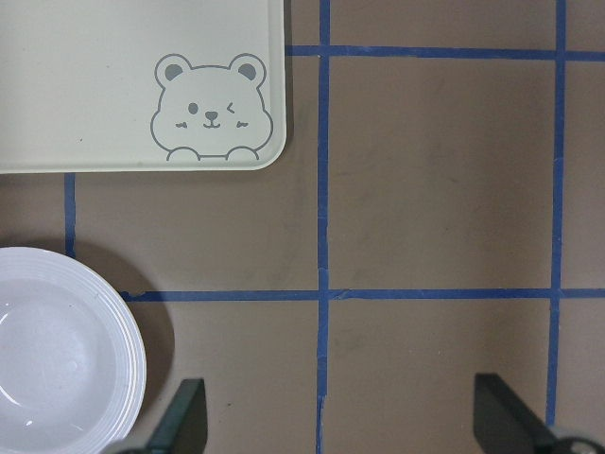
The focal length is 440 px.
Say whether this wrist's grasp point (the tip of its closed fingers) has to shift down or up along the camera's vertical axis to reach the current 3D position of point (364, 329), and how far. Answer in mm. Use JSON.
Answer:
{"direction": "down", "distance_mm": 46}

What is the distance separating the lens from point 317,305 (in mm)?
434

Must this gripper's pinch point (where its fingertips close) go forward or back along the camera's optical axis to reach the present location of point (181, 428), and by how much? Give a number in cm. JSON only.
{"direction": "back", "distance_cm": 4.2}

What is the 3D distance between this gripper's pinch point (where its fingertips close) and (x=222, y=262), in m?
0.29

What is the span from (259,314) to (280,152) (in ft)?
0.53

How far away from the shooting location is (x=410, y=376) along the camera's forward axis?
1.450ft

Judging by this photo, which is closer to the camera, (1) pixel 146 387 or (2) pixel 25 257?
(2) pixel 25 257

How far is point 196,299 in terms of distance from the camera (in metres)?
0.43

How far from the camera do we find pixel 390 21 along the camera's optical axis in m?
0.42

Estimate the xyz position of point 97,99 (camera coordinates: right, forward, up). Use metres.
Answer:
(-0.200, 0.414, 0.118)

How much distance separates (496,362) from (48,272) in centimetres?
44.1

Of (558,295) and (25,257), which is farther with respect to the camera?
(558,295)

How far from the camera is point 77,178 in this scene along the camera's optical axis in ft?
1.37

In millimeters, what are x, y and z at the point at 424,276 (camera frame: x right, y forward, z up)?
(117, 438, -53)

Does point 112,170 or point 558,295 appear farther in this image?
point 558,295

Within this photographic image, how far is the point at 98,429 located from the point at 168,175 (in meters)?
0.25

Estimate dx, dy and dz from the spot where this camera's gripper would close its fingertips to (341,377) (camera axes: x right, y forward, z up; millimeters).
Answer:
(23, 279, -94)

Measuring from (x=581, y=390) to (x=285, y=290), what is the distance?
0.33 meters

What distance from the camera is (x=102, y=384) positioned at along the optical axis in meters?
0.41

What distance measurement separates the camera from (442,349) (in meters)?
0.44

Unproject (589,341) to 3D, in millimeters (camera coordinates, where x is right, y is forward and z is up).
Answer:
(290, 449, -122)

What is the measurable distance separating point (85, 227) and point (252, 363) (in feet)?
0.69

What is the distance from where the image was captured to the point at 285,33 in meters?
0.42

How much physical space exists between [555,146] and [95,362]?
19.67 inches

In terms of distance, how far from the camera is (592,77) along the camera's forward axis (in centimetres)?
43.6
